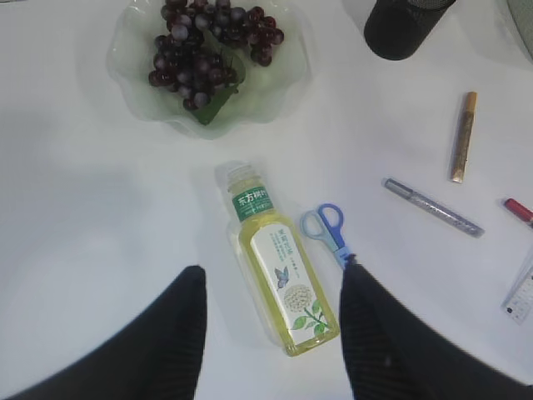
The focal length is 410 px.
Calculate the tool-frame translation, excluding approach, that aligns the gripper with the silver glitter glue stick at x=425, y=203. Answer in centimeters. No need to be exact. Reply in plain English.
In the end effector's frame, pointing the fingers straight at the silver glitter glue stick at x=425, y=203 calls for a shift of 19cm to the right and 13cm down.
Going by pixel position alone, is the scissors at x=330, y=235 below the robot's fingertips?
No.
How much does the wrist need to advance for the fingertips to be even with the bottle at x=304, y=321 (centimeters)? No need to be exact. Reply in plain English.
Along where the gripper points, the separation between its tips and the bottle at x=304, y=321 is 23cm.
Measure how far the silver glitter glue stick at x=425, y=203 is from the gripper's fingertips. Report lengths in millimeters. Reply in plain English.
The silver glitter glue stick at x=425, y=203 lies roughly 426mm from the fingertips.
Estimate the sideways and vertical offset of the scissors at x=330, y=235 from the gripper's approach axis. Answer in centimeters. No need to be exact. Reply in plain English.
The alignment correction needed for the scissors at x=330, y=235 in the gripper frame is 7cm to the right and 16cm down.
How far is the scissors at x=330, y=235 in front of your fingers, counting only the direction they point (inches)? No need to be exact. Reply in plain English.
Depth-wise, along the approach, the scissors at x=330, y=235 lies in front of the fingers by 13in.
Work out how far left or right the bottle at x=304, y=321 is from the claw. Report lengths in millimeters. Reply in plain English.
In the left-right direction, the bottle at x=304, y=321 is displaced from the claw by 33mm to the right.
